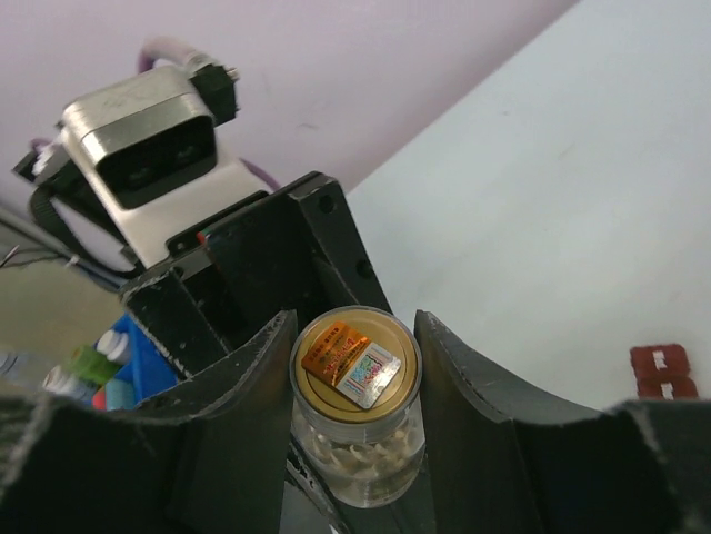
As for the spot at pixel <166, 25> and the spot at pixel <636, 508>, the farther away is the spot at pixel <166, 25>.
In this photo, of the spot at pixel <362, 208> and the spot at pixel <287, 362>, the one closer to the camera is the spot at pixel <287, 362>.
The depth at the spot at pixel <414, 136> is 808 millimeters.
Of the pair the spot at pixel <6, 225> and the spot at pixel <613, 183>, the one farther out is the spot at pixel <6, 225>.
From the spot at pixel <613, 183> to the spot at pixel <636, 508> it is 548 millimeters.
The spot at pixel <6, 225> lies at a distance from the spot at pixel <362, 208> of about 520 millimeters.
